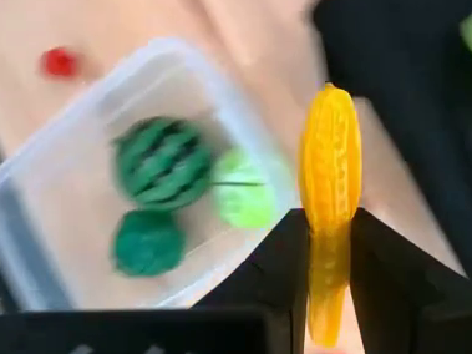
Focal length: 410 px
With the yellow toy corn cob as the goal, is the required motion of the striped green melon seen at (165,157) to the left or to the right in the image?
Answer: right
With fingers that open to 3 cm, is the striped green melon narrow enough for the gripper to close around it? Write 1 for yes and 0 for no.
Answer: 0
Looking at the yellow toy corn cob, would the striped green melon have to come closer to the camera or go farther from it to end up there?
Answer: closer
